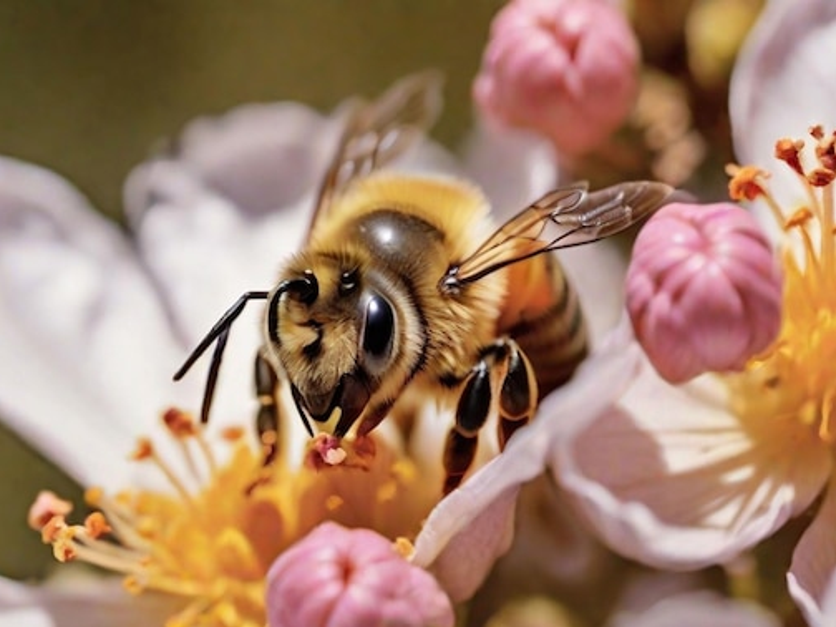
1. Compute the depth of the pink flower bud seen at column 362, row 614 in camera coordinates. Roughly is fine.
7 cm
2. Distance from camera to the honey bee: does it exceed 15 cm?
no
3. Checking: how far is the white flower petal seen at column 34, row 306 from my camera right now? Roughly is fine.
8 cm
